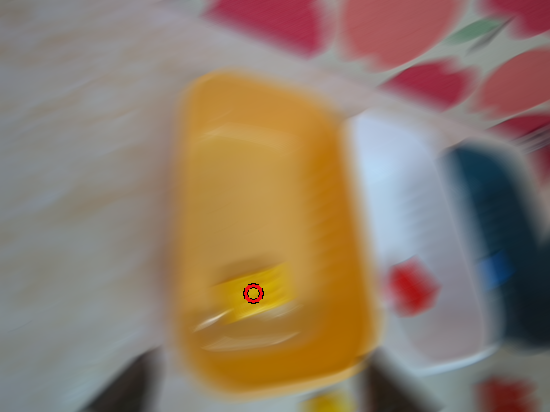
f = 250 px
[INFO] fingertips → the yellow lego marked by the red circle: 12.7 cm
